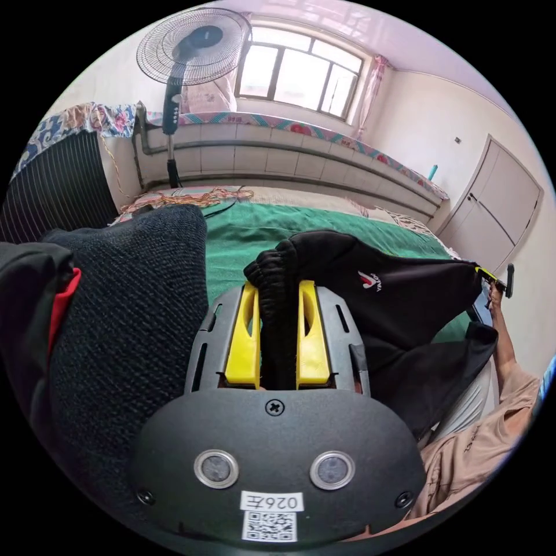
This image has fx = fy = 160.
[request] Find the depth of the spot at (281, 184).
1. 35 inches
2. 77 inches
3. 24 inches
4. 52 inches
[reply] 4
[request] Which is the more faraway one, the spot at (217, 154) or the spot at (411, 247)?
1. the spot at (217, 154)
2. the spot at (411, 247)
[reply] 1
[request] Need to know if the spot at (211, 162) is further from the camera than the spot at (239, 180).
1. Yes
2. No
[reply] 2
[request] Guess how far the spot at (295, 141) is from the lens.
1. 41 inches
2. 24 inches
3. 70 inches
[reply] 1
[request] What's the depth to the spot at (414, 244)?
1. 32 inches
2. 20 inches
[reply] 1
